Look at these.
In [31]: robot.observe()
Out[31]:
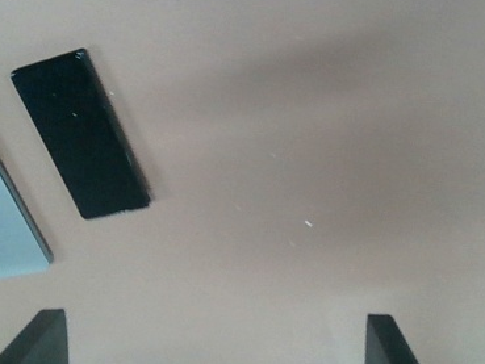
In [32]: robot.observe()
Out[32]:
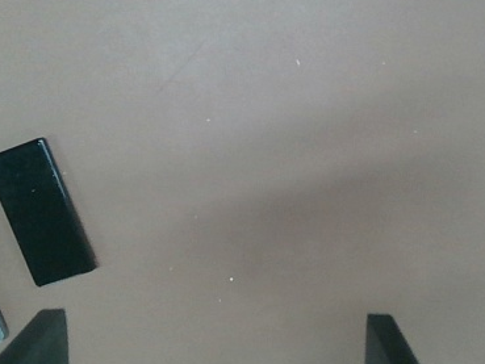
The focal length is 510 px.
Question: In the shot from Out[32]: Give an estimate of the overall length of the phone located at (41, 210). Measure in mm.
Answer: About 158 millimeters

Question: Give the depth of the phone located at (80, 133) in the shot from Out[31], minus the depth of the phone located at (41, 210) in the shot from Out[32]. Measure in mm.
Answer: -101 millimeters

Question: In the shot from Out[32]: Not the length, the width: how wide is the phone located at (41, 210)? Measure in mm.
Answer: About 76 millimeters

